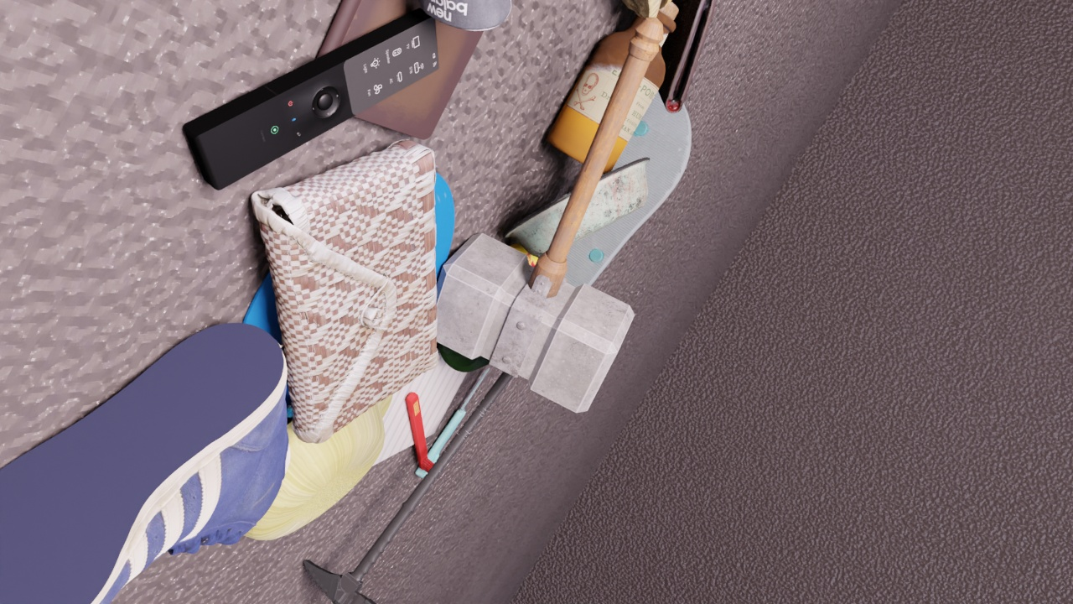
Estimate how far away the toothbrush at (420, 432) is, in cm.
84.8
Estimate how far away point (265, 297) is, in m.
0.57
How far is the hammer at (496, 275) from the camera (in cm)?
61.8
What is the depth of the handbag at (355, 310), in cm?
49.9
